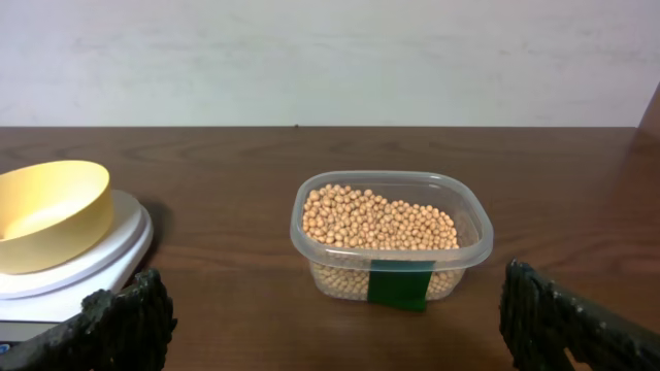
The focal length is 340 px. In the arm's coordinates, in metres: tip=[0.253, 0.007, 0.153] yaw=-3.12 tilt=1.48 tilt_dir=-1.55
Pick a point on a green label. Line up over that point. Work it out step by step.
Green label: pixel (398, 285)
Where the gripper would land: below the picture
Offset right in the picture ≈ 0.054 m
Offset up in the picture ≈ 0.123 m
Picture right, in the arm's axes = (cos(yaw), sin(yaw)) = (cos(-3.12), sin(-3.12)) = (-1.000, -0.022)
Picture up, in the arm's axes = (-sin(yaw), cos(yaw)) = (0.022, -1.000)
Move = offset right · picture right + offset up · picture up = 0.054 · (-1.000, -0.022) + 0.123 · (0.022, -1.000) = (-0.051, -0.124) m
New position = tip + move = (0.253, 0.007) + (-0.051, -0.124) = (0.202, -0.117) m
Length of the move = √((-0.051)² + (-0.124)²) = 0.134 m
Lined up before moving (within 0.02 m)? 0.134 ≥ 0.02, so no
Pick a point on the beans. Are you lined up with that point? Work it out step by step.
Beans: pixel (376, 215)
Where the gripper would land: below the picture
Offset right in the picture ≈ 0.043 m
Offset up in the picture ≈ 0.189 m
Picture right, in the arm's axes = (cos(yaw), sin(yaw)) = (cos(-3.12), sin(-3.12)) = (-1.000, -0.022)
Picture up, in the arm's axes = (-sin(yaw), cos(yaw)) = (0.022, -1.000)
Move = offset right · picture right + offset up · picture up = 0.043 · (-1.000, -0.022) + 0.189 · (0.022, -1.000) = (-0.039, -0.190) m
New position = tip + move = (0.253, 0.007) + (-0.039, -0.190) = (0.214, -0.183) m
Length of the move = √((-0.039)² + (-0.190)²) = 0.194 m
Lined up (within 0.02 m)? 0.194 ≥ 0.02, so no
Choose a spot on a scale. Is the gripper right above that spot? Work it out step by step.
Scale: pixel (98, 257)
Where the gripper would land: below the picture
Offset right in the picture ≈ -0.200 m
Offset up in the picture ≈ 0.150 m
Picture right, in the arm's axes = (cos(yaw), sin(yaw)) = (cos(-3.12), sin(-3.12)) = (-1.000, -0.022)
Picture up, in the arm's axes = (-sin(yaw), cos(yaw)) = (0.022, -1.000)
Move = offset right · picture right + offset up · picture up = -0.200 · (-1.000, -0.022) + 0.150 · (0.022, -1.000) = (0.203, -0.146) m
New position = tip + move = (0.253, 0.007) + (0.203, -0.146) = (0.456, -0.139) m
Length of the move = √(0.203² + (-0.146)²) = 0.250 m
Lined up (within 0.02 m)? 0.250 ≥ 0.02, so no
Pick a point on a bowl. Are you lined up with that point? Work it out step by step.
Bowl: pixel (46, 210)
Where the gripper would land: below the picture
Offset right in the picture ≈ -0.278 m
Offset up in the picture ≈ 0.202 m
Picture right, in the arm's axes = (cos(yaw), sin(yaw)) = (cos(-3.12), sin(-3.12)) = (-1.000, -0.022)
Picture up, in the arm's axes = (-sin(yaw), cos(yaw)) = (0.022, -1.000)
Move = offset right · picture right + offset up · picture up = -0.278 · (-1.000, -0.022) + 0.202 · (0.022, -1.000) = (0.282, -0.196) m
New position = tip + move = (0.253, 0.007) + (0.282, -0.196) = (0.535, -0.189) m
Length of the move = √(0.282² + (-0.196)²) = 0.343 m
Lined up (within 0.02 m)? 0.343 ≥ 0.02, so no
